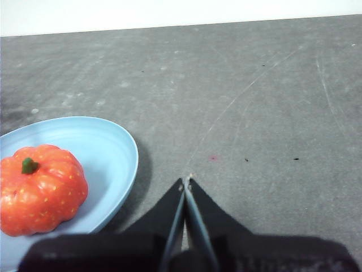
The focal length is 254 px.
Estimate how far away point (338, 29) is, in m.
0.579
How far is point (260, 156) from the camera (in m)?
0.284
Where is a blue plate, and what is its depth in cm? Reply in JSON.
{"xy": [113, 152], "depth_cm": 30.0}
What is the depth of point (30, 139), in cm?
31.7
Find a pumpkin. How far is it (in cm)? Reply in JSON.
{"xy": [41, 188], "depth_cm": 20.0}
